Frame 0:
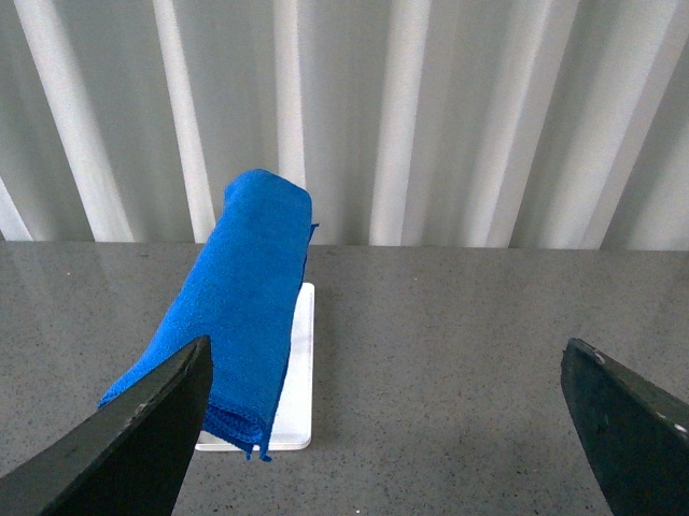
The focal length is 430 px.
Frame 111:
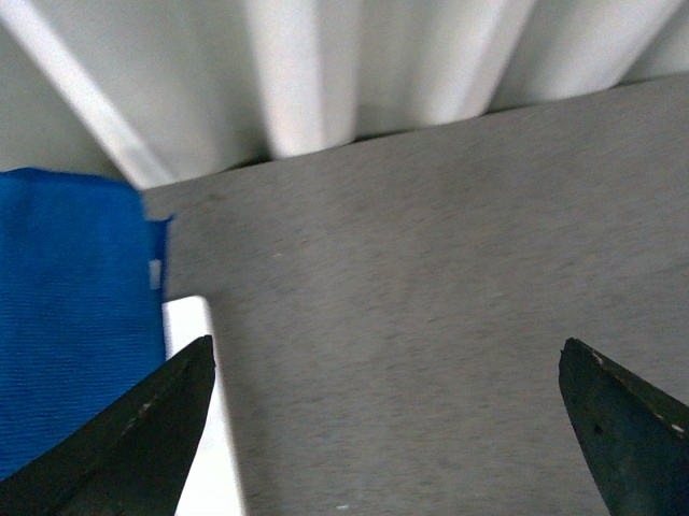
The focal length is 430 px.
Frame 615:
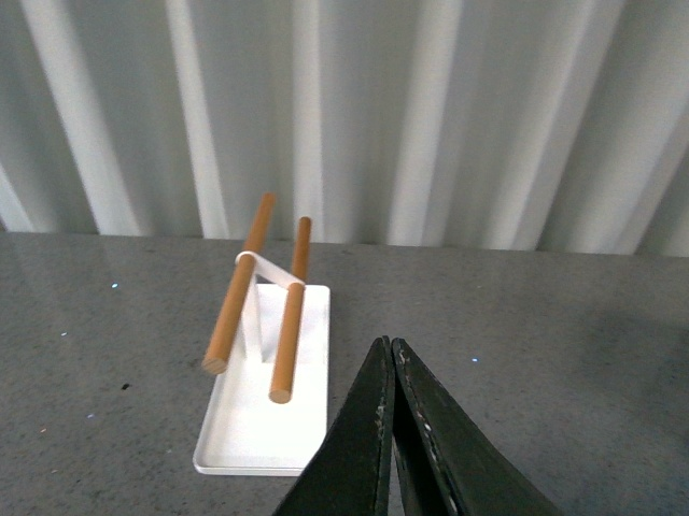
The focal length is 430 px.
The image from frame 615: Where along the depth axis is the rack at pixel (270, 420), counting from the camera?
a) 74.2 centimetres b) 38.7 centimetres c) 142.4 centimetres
b)
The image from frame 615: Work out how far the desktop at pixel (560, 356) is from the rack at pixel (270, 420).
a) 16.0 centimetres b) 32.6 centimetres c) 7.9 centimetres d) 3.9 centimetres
b)
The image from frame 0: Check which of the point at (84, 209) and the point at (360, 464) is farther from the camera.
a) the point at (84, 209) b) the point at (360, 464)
a)
